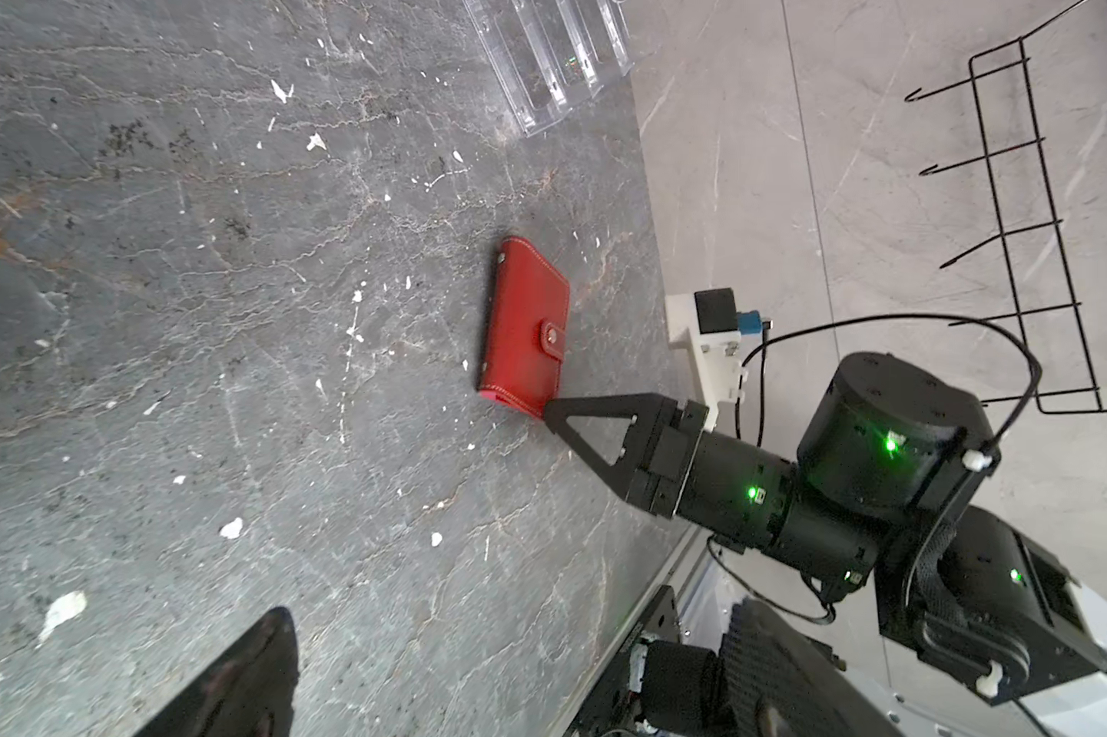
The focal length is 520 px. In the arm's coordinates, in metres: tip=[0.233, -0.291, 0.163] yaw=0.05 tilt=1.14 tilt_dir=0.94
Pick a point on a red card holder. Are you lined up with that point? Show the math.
Red card holder: at (532, 292)
Where the gripper would land if it went straight down: (159, 593)
Offset right in the picture ≈ 0.193 m
Offset up in the picture ≈ 0.169 m
Picture right, in the arm's axes = (cos(yaw), sin(yaw)) = (cos(0.05), sin(0.05)) = (0.999, 0.050)
Picture up, in the arm's axes = (-sin(yaw), cos(yaw)) = (-0.050, 0.999)
Move = offset right × picture right + offset up × picture up = 0.193 × (0.999, 0.050) + 0.169 × (-0.050, 0.999) = (0.184, 0.178) m
New position = tip + move = (0.233, -0.291) + (0.184, 0.178) = (0.417, -0.113) m
Distance to move = √(0.184² + 0.178²) = 0.256 m
Lined up (within 0.02 m)? 0.256 ≥ 0.02, so no
